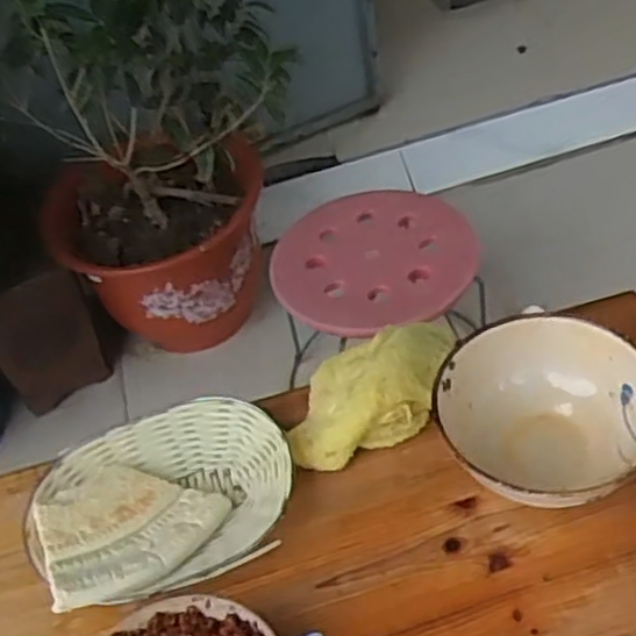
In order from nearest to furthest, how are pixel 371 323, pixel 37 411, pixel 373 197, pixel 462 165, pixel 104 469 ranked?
pixel 104 469, pixel 371 323, pixel 373 197, pixel 37 411, pixel 462 165

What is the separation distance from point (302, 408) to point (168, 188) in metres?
0.806

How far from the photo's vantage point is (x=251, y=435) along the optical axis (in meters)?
0.701

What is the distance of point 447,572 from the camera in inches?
23.99

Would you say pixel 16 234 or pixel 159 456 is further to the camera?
pixel 16 234

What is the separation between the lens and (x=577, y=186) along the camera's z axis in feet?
5.603

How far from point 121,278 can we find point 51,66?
323 millimetres

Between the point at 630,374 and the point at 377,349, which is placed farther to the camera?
the point at 377,349

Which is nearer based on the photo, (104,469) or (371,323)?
(104,469)

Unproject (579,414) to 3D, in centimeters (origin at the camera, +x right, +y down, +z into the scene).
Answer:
(20.9, 7.7, 65.4)

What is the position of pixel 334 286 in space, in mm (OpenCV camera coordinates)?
(24, -45, 1204)

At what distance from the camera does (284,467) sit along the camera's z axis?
66.2cm

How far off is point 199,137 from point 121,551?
0.895m

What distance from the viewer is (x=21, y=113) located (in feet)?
4.331

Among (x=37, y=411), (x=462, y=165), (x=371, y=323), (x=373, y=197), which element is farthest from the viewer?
(x=462, y=165)

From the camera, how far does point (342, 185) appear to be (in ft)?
5.849

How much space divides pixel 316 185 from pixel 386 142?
0.175 meters

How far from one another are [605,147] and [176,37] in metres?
0.956

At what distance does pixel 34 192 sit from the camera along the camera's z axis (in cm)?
139.3

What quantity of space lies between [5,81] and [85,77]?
0.535 feet

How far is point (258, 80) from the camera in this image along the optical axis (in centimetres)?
135.9

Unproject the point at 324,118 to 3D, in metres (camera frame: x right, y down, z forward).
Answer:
(0.016, -0.422, 1.783)

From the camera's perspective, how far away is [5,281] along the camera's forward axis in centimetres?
142.3
